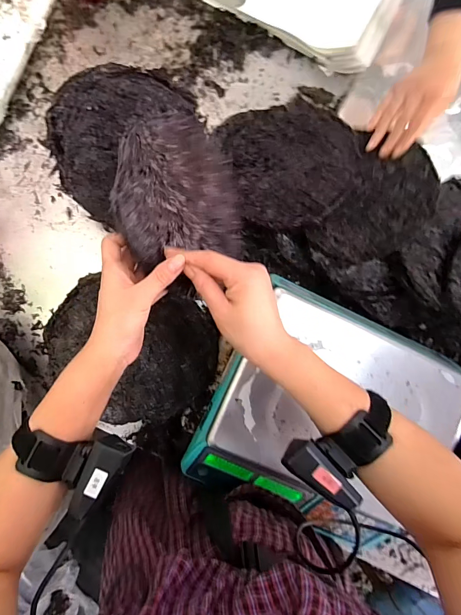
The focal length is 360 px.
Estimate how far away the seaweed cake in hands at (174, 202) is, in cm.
39.7
